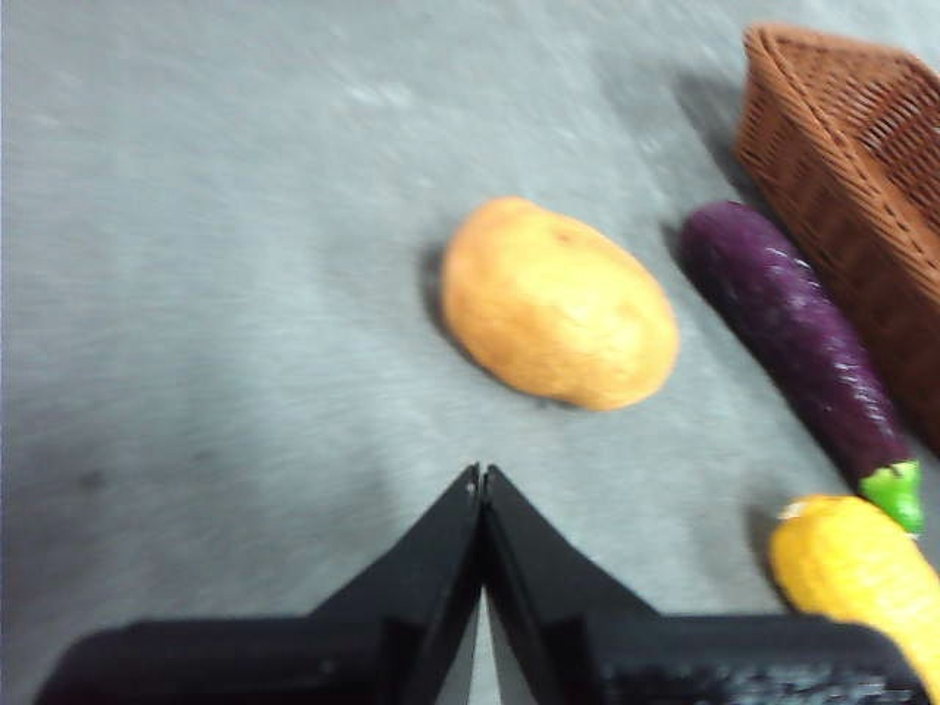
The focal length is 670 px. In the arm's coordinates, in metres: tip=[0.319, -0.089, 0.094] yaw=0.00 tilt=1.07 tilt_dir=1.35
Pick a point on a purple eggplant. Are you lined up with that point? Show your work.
Purple eggplant: pixel (752, 275)
Going straight down, the gripper lands at: (380, 612)
Gap right in the picture ≈ 0.152 m
Gap up in the picture ≈ 0.157 m
Picture right, in the arm's axes = (cos(yaw), sin(yaw)) = (cos(0.00), sin(0.00)) = (1.000, 0.000)
Picture up, in the arm's axes = (-sin(yaw), cos(yaw)) = (0.000, 1.000)
Move = gap right · picture right + gap up · picture up = 0.152 · (1.000, 0.000) + 0.157 · (0.000, 1.000) = (0.152, 0.157) m
New position = tip + move = (0.319, -0.089) + (0.152, 0.157) = (0.471, 0.068) m
Distance to move = √(0.152² + 0.157²) = 0.219 m
Lined up (within 0.02 m)? 0.219 ≥ 0.02, so no
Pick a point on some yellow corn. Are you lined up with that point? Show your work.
Yellow corn: pixel (843, 561)
Going straight down, the gripper lands at: (380, 612)
Gap right in the picture ≈ 0.149 m
Gap up in the picture ≈ 0.023 m
Picture right, in the arm's axes = (cos(yaw), sin(yaw)) = (cos(0.00), sin(0.00)) = (1.000, 0.000)
Picture up, in the arm's axes = (-sin(yaw), cos(yaw)) = (0.000, 1.000)
Move = gap right · picture right + gap up · picture up = 0.149 · (1.000, 0.000) + 0.023 · (0.000, 1.000) = (0.149, 0.023) m
New position = tip + move = (0.319, -0.089) + (0.149, 0.023) = (0.468, -0.066) m
Distance to move = √(0.149² + 0.023²) = 0.151 m
Lined up (within 0.02 m)? 0.151 ≥ 0.02, so no
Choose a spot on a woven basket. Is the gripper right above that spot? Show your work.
Woven basket: pixel (837, 146)
Going straight down, the gripper lands at: (380, 612)
Gap right in the picture ≈ 0.205 m
Gap up in the picture ≈ 0.239 m
Picture right, in the arm's axes = (cos(yaw), sin(yaw)) = (cos(0.00), sin(0.00)) = (1.000, 0.000)
Picture up, in the arm's axes = (-sin(yaw), cos(yaw)) = (0.000, 1.000)
Move = gap right · picture right + gap up · picture up = 0.205 · (1.000, 0.000) + 0.239 · (0.000, 1.000) = (0.205, 0.239) m
New position = tip + move = (0.319, -0.089) + (0.205, 0.239) = (0.524, 0.150) m
Distance to move = √(0.205² + 0.239²) = 0.315 m
Lined up (within 0.02 m)? 0.315 ≥ 0.02, so no
